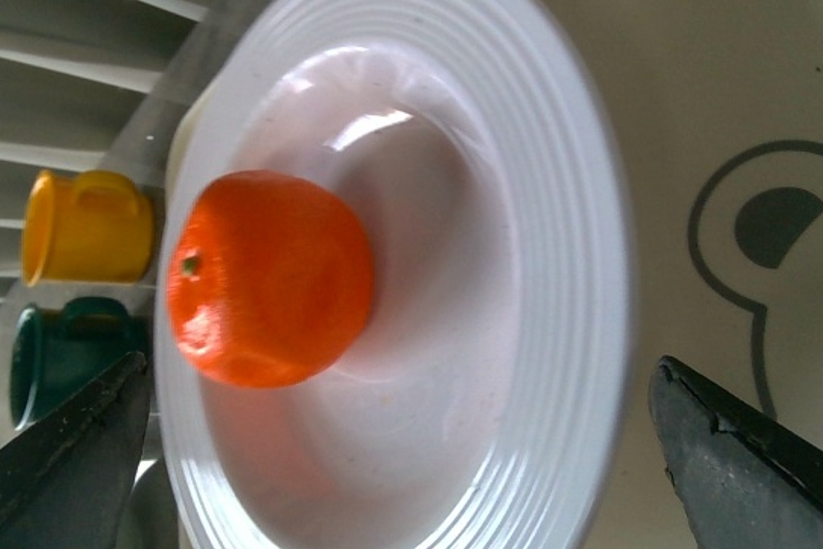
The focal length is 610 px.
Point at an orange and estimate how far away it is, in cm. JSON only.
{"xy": [270, 272], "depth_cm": 17.5}
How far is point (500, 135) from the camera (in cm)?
14.6
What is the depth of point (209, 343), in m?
0.184
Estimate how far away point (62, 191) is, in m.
0.373
